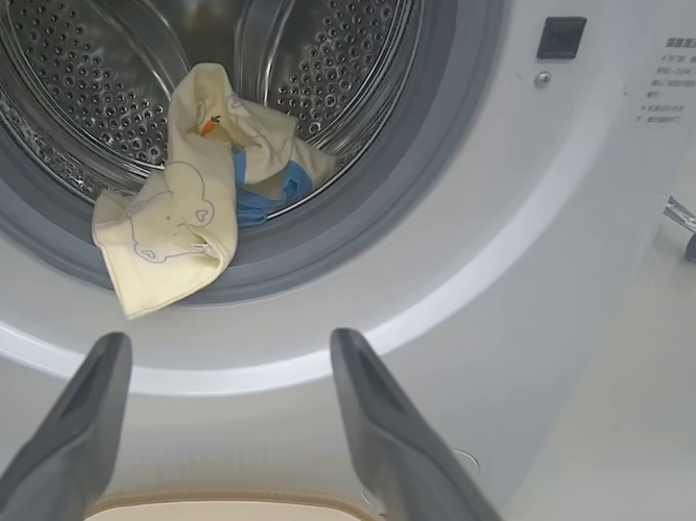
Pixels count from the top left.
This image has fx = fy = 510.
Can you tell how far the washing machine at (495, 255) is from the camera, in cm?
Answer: 35.1 cm
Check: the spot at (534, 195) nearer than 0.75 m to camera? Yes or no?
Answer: yes
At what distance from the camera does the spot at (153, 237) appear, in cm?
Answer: 31.0 cm
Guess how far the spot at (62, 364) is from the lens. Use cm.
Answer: 31.8 cm
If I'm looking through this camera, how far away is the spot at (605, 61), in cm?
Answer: 30.2 cm
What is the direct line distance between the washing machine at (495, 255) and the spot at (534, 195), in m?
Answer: 0.042 m
